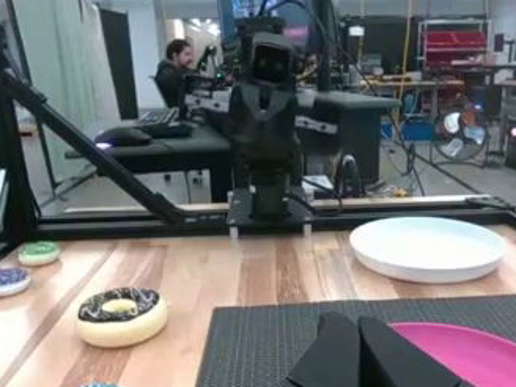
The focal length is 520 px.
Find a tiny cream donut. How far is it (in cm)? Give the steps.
Pixel: (125, 313)
Endpoints: (77, 317), (167, 317)
Span in pixels = 167 - 77 = 90 px
True span ~ 7.8 cm
Depth = focal length * true span / span in pixels = 520 * 7.8 / 90 = 45.1 cm
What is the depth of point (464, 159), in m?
3.809
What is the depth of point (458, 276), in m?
0.569
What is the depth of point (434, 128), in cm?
371.2
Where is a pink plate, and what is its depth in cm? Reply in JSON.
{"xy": [510, 372], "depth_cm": 39.1}
